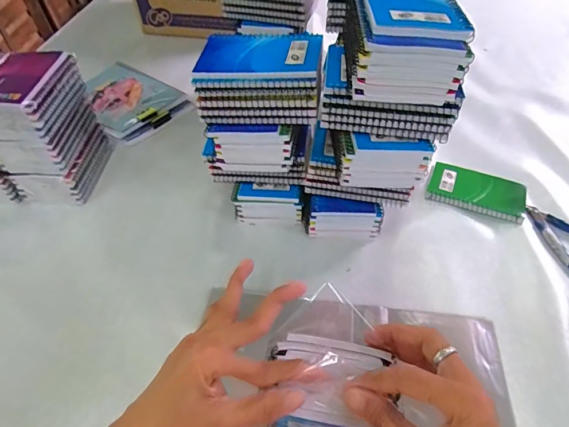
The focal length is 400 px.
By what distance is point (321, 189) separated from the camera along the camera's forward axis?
1.667 feet

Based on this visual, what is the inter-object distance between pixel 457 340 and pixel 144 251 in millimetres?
394

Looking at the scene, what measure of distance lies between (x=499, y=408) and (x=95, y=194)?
1.968 feet

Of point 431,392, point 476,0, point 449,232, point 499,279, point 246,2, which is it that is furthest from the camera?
point 476,0

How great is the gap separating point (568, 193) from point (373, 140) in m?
0.364

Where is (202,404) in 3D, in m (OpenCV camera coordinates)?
(-0.053, 0.122, 0.254)

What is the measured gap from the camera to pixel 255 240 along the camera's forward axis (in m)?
0.540

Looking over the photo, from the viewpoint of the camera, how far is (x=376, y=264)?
1.681 feet

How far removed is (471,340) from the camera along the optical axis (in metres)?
0.435

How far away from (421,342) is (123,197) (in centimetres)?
46.8

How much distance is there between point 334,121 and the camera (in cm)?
40.9

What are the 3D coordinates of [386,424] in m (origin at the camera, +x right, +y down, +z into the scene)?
(0.063, 0.130, 0.244)

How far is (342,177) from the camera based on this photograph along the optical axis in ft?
1.451

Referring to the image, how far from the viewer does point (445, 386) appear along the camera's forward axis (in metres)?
0.239

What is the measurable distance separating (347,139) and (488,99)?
1.465 feet

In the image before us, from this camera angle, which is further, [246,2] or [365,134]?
[246,2]

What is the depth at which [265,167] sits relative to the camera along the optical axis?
47.6 cm

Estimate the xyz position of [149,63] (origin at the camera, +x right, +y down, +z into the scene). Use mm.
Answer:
(-362, -402, 1065)

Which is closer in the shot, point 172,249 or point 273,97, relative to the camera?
point 273,97

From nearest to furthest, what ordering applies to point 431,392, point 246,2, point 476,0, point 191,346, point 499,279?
point 431,392, point 191,346, point 499,279, point 246,2, point 476,0

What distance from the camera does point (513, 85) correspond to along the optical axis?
30.16 inches

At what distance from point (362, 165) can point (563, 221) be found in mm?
333

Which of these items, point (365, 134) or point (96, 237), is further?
point (96, 237)
